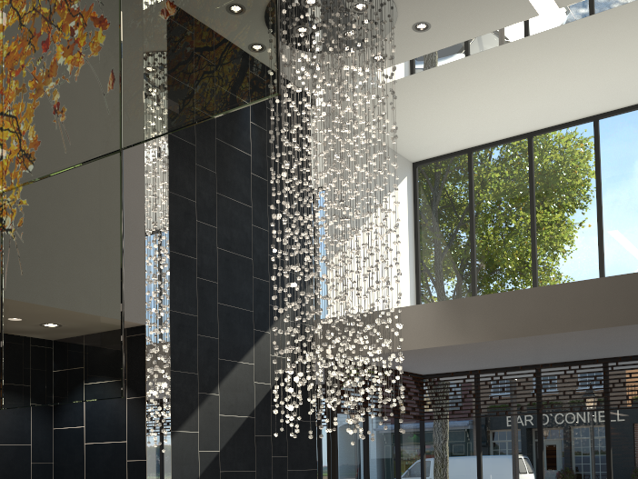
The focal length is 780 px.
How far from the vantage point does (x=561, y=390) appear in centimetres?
997

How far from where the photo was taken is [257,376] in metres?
8.16

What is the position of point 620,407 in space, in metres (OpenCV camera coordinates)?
(3.75, 2.05, 9.49)

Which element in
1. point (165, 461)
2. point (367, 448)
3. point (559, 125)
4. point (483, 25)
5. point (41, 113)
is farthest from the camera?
point (559, 125)

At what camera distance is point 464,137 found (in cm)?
1124

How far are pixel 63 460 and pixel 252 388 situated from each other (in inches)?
78.8

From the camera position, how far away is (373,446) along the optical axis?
981cm

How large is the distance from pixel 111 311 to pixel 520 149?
32.7 ft

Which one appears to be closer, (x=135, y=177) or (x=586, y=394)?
(x=135, y=177)

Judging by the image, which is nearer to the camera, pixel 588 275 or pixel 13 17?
pixel 13 17

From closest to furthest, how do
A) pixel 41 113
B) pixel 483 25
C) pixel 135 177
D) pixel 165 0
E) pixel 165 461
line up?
pixel 165 0 < pixel 41 113 < pixel 165 461 < pixel 135 177 < pixel 483 25

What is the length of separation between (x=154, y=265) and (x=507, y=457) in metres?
5.59

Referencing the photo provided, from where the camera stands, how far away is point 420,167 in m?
12.0

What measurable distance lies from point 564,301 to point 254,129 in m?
3.75

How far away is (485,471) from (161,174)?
5862mm

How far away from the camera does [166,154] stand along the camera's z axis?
25.3 ft

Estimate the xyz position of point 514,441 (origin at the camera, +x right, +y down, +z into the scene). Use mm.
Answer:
(2624, 2646, 10134)

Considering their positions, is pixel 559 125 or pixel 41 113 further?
pixel 559 125

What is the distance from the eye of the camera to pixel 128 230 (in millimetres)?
7100

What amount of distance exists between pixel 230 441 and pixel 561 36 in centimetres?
543

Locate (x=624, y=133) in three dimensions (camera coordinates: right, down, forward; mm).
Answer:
(3846, -1287, 10377)

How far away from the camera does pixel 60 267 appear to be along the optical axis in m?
1.94

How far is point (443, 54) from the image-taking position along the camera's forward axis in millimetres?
9180
